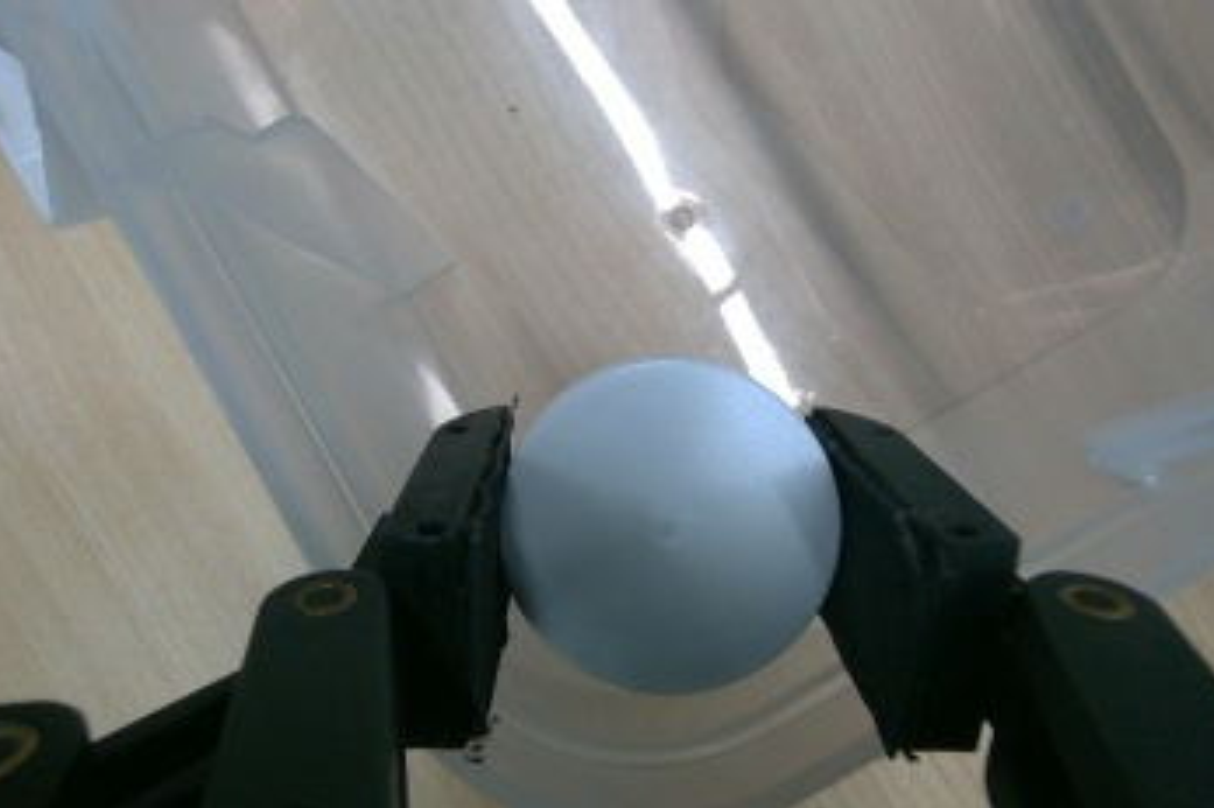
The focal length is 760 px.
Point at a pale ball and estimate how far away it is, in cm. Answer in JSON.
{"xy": [666, 522], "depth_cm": 8.3}
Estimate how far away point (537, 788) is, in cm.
18.7
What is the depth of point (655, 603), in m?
0.083
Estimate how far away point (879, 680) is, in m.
0.078
